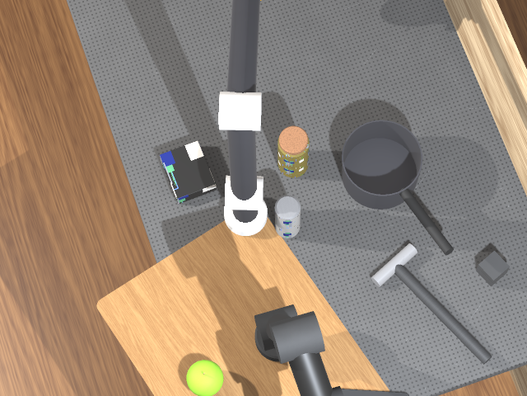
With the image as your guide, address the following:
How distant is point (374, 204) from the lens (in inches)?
139.02

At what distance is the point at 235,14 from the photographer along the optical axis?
3.176 meters

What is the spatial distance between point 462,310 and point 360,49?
2.068 ft

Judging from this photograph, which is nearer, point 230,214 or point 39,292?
point 230,214

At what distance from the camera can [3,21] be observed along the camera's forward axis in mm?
4661

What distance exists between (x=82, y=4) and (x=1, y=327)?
1.045 m

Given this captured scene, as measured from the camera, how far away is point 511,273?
11.524 ft

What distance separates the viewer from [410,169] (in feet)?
11.768

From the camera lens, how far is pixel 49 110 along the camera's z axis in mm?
4573

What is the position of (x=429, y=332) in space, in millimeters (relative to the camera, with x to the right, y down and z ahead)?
(346, 279, 3473)

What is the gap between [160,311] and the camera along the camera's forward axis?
349.4cm

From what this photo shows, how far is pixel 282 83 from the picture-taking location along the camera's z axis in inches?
144.09

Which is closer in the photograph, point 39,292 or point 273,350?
point 273,350

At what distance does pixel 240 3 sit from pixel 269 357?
744 millimetres

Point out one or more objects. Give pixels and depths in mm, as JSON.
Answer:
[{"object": "pot", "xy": [386, 171], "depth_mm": 3586}, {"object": "block", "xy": [492, 268], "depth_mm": 3468}]

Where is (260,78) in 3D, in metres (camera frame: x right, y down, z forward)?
(-0.006, -0.261, 3.664)

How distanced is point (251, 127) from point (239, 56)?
0.146 metres
